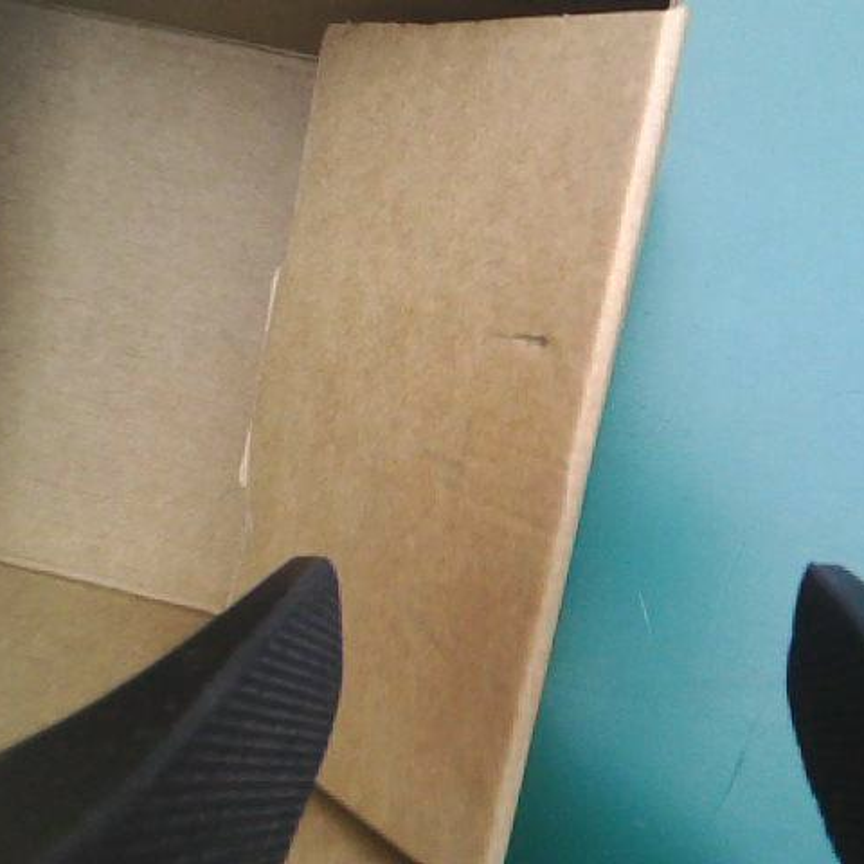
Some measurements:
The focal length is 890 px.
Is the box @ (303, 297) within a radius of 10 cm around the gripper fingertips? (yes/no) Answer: No.
